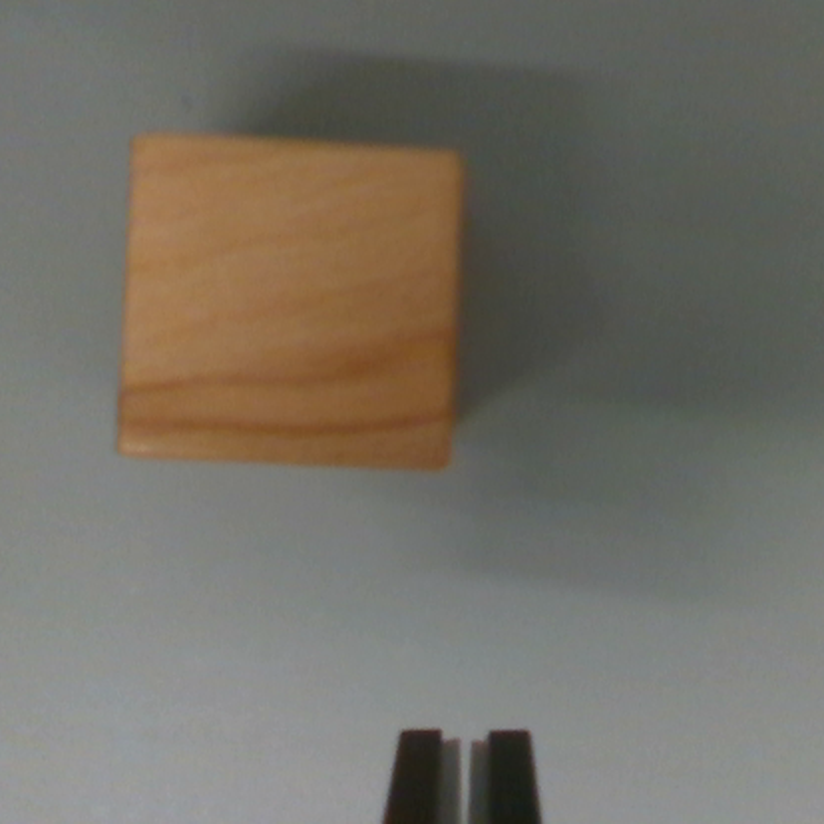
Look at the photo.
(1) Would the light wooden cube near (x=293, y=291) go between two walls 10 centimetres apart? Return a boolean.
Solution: True
